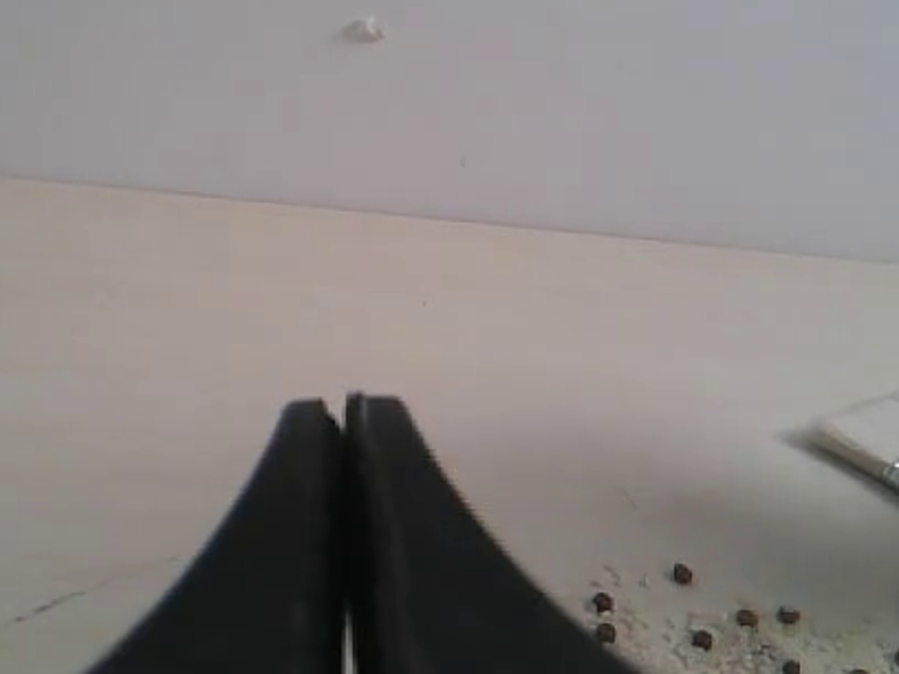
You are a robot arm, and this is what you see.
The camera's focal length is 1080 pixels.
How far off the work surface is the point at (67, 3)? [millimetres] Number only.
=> 114
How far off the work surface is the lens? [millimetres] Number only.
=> 276
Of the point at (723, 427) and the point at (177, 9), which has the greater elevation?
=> point at (177, 9)
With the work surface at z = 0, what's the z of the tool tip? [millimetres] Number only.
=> 202
